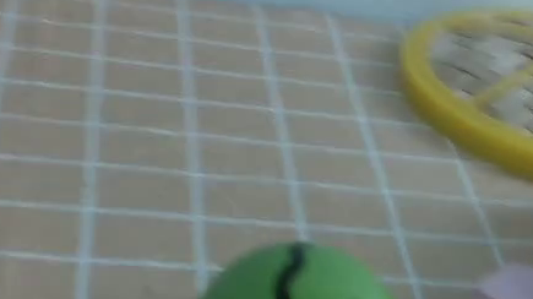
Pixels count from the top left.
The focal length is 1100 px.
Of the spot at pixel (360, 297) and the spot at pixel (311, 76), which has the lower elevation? The spot at pixel (311, 76).
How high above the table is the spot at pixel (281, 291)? 70 mm.
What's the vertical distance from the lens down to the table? 279 mm.
